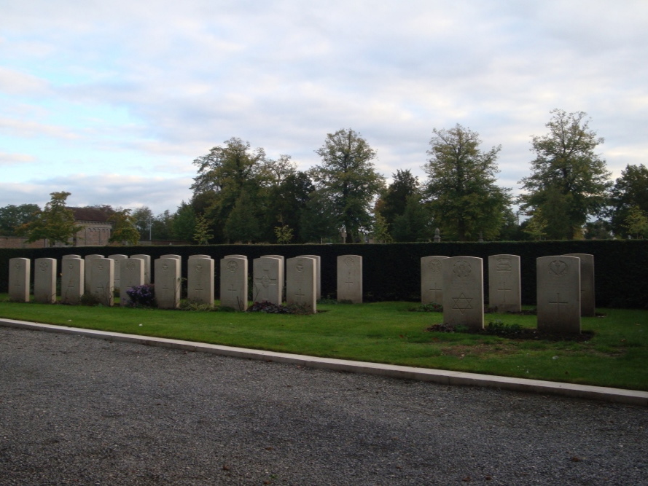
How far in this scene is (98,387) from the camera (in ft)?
22.2

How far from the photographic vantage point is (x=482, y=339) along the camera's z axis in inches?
371

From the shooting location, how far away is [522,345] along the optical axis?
892cm

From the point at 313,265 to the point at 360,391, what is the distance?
8035mm

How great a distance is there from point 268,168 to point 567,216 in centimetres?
3221

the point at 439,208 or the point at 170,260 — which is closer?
the point at 170,260

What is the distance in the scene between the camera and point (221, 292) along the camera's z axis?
50.8 feet

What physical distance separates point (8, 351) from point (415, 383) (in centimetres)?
701

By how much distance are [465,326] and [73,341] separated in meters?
7.48

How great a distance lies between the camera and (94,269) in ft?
59.0

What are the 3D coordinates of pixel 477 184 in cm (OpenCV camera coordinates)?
(1305, -497, 4661)

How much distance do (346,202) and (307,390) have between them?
4587 centimetres

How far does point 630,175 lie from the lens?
56132 mm

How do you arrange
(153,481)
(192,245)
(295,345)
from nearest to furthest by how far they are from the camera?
(153,481), (295,345), (192,245)

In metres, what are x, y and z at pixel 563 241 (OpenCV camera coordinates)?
(7.43, -0.05, 16.97)

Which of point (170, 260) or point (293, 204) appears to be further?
point (293, 204)

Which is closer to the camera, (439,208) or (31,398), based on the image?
(31,398)

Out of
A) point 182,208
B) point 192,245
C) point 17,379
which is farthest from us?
point 182,208

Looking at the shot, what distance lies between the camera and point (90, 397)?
6.25 metres

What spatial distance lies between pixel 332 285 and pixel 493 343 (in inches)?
447

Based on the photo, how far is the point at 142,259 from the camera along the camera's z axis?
1826cm

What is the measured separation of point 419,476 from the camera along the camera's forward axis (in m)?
3.96

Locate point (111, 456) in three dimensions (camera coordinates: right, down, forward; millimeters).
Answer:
(-1693, 1705, 4394)
